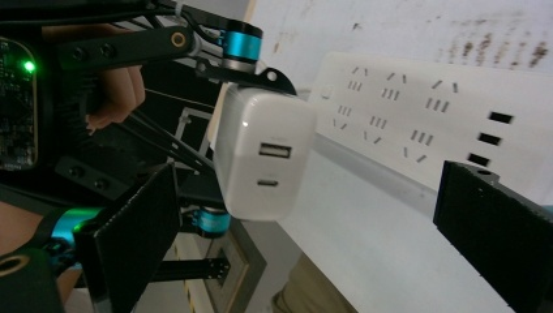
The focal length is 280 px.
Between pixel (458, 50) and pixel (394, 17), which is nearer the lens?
pixel (458, 50)
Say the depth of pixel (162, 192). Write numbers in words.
eleven centimetres
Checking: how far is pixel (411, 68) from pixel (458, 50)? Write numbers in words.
four centimetres
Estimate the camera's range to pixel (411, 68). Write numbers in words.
twenty-two centimetres
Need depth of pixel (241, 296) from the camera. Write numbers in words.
one hundred sixty-six centimetres
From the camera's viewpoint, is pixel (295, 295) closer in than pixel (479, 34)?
no
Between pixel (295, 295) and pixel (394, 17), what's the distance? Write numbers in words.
forty-two centimetres
